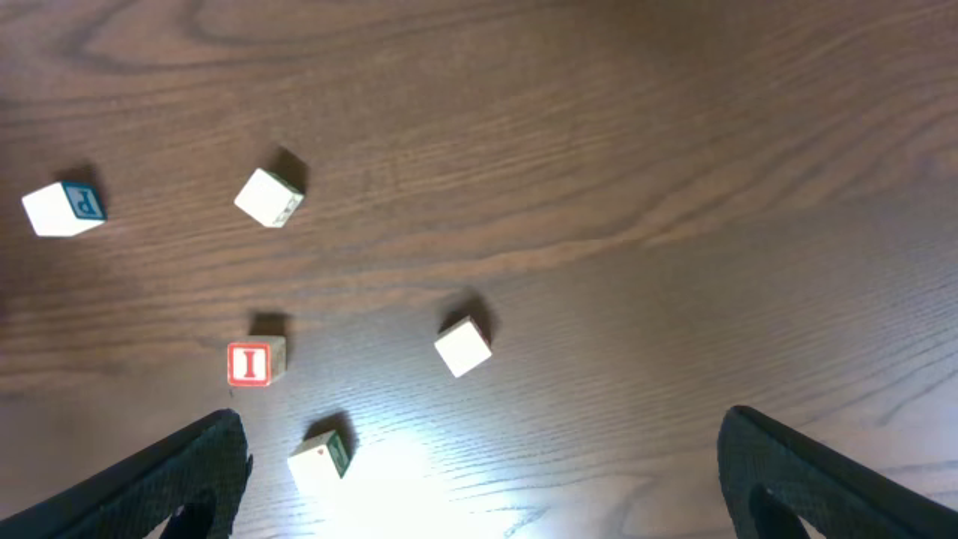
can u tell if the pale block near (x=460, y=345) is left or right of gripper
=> left
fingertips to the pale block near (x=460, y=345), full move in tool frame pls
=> 11 mm left; 121 mm down; 218 mm forward
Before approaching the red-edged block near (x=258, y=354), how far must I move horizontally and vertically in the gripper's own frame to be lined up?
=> 154 mm left; 127 mm down
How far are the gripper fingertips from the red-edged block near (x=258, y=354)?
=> 292 mm
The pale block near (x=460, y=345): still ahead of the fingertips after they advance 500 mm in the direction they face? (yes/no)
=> no
